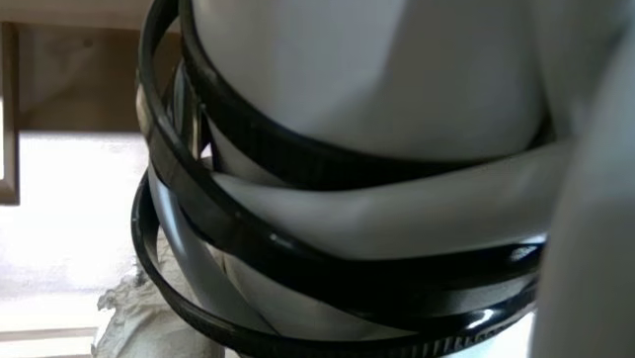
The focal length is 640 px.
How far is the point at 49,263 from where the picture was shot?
681 millimetres

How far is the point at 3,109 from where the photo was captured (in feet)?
1.954

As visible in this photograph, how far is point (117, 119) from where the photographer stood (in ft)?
2.405

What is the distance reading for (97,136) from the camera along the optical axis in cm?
72.1

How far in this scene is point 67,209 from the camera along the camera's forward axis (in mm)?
697

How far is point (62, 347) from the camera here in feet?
1.911

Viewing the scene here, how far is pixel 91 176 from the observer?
2.338 feet
